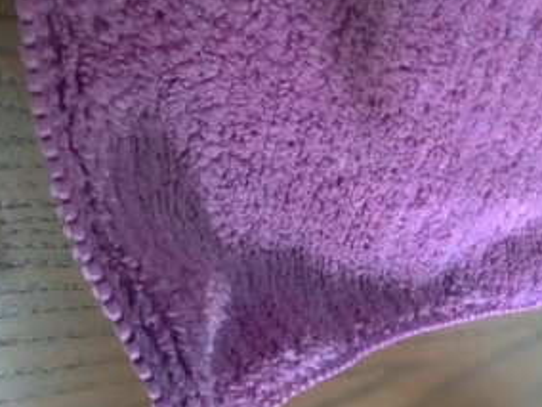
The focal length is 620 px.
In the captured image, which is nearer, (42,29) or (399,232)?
(42,29)

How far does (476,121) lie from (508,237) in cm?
4.9

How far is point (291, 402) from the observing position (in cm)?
17.7

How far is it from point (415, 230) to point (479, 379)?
0.110 meters

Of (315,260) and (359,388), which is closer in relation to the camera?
(315,260)

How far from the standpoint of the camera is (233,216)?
0.387ft

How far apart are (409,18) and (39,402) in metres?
0.106

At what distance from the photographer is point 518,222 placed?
17.6cm

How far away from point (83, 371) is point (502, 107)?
110mm

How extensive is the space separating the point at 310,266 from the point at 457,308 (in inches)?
2.16

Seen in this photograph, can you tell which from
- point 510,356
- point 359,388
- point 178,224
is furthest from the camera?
point 510,356

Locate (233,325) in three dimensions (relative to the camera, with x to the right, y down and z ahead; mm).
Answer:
(-7, 24, 119)

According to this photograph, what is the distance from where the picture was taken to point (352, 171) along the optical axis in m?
0.130

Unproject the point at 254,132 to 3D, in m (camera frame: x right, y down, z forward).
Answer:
(-0.003, -0.012, 0.112)

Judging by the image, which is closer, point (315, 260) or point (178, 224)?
point (178, 224)

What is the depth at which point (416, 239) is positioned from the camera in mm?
155

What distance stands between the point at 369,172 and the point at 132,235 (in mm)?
58

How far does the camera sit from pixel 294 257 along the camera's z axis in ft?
0.438

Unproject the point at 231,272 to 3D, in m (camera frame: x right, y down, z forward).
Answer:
(-0.008, 0.014, 0.121)

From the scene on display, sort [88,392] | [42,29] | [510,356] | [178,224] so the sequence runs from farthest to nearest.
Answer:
1. [510,356]
2. [88,392]
3. [178,224]
4. [42,29]

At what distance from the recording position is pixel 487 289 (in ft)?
0.578

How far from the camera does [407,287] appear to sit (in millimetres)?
160

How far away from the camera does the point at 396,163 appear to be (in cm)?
13.6
